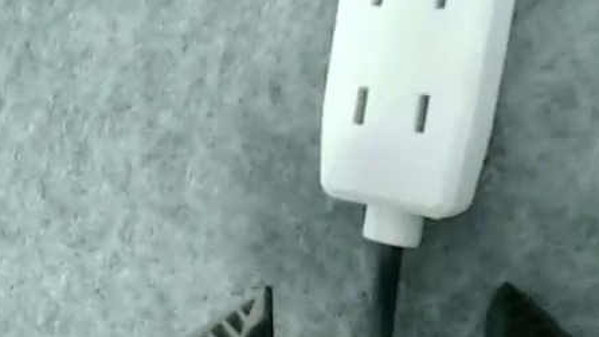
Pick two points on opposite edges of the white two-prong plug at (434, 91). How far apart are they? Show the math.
Actual size ≈ 3.4 cm
Edge pixels: (327, 76), (496, 100)
Size in the image = √((496 − 327)² + (100 − 76)²) = 171 px
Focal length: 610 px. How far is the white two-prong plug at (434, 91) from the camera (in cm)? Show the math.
Distance from the camera = focal length × actual size / size in the image = 610 × 3.4 / 171 = 12.1 cm
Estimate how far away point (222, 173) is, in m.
0.163
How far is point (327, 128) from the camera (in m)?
0.126
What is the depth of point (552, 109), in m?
0.125
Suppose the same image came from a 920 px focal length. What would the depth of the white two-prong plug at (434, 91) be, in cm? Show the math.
Distance from the camera = focal length × actual size / size in the image = 920 × 3.4 / 171 = 18.3 cm
